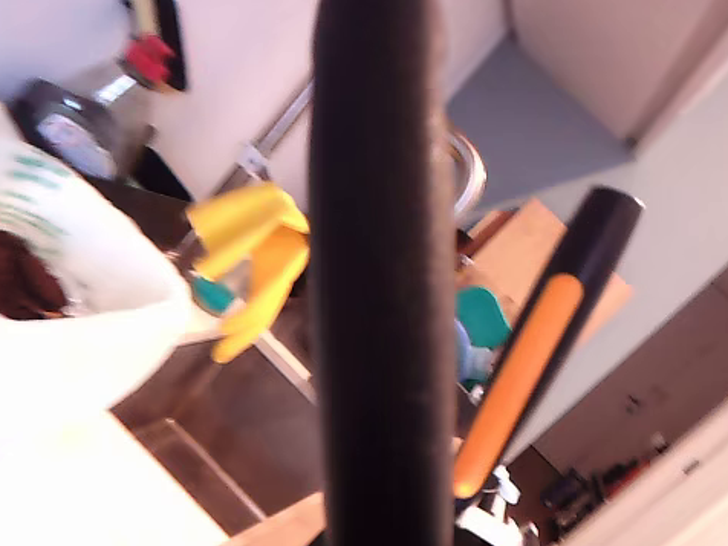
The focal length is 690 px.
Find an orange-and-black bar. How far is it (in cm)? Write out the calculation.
Position in the image: (572, 282)
Opposite edges: (514, 330), (565, 358)
Size in the image = √((565 - 514)² + (358 - 330)²) = 58 px
Actual size ≈ 1.9 cm
Distance from the camera = focal length × actual size / size in the image = 690 × 1.9 / 58 = 22.6 cm
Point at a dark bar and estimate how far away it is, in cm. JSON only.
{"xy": [381, 167], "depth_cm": 7.2}
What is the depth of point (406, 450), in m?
0.08
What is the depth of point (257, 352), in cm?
106.9
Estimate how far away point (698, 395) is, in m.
4.40
